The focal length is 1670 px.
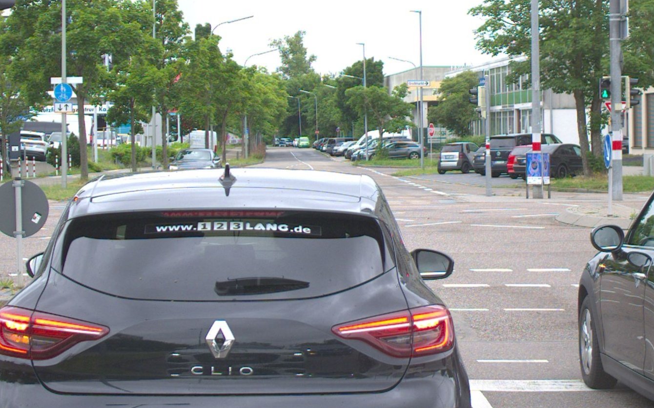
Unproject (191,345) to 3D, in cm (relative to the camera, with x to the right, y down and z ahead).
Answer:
(-43, 45, 533)

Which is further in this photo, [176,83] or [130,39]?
[176,83]

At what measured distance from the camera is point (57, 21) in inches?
2148

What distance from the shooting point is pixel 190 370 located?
5316mm

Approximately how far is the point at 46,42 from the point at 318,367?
50.5 metres

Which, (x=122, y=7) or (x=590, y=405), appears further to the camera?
(x=122, y=7)

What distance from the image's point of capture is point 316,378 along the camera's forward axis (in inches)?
211

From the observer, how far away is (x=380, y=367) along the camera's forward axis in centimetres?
533

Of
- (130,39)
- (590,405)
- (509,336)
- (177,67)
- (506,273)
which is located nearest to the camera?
(590,405)

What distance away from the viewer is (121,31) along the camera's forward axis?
2145 inches

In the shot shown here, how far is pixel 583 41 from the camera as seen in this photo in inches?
2176

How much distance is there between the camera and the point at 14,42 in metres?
56.0

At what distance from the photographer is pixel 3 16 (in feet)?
218

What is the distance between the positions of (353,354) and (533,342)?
845 centimetres

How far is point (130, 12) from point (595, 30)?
15342 mm

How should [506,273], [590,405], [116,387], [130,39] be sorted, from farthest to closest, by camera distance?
[130,39] → [506,273] → [590,405] → [116,387]

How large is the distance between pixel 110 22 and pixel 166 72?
1298 centimetres

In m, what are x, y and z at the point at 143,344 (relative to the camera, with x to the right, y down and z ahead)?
(-0.59, 0.45, 5.37)

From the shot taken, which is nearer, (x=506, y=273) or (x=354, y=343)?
(x=354, y=343)

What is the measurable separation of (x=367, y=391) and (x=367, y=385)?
0.02 m

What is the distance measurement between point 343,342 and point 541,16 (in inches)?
2087

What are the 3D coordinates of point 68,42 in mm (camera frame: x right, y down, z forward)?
(-8458, -5255, 54506)

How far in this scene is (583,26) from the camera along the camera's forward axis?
2242 inches
